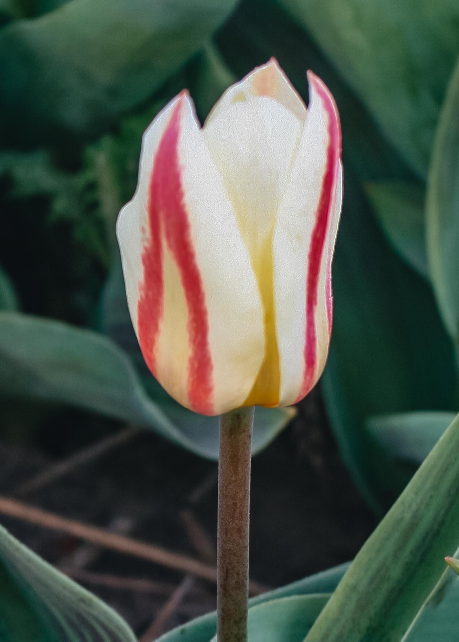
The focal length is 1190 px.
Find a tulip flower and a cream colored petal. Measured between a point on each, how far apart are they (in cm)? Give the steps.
Tulip flower: at (235, 244), depth ~ 21.1 cm
Cream colored petal: at (307, 247), depth ~ 21.7 cm
Offset in the image plane ~ 1.3 cm
Depth offset = 21.7 - 21.1 = 0.6 cm
Straight-line distance = sqrt(offset in the image plane**2 + depth offset**2) = sqrt(1.3**2 + 0.6**2) = 1.4 cm
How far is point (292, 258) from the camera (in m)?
0.215
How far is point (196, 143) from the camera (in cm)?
20.7
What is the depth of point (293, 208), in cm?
21.2
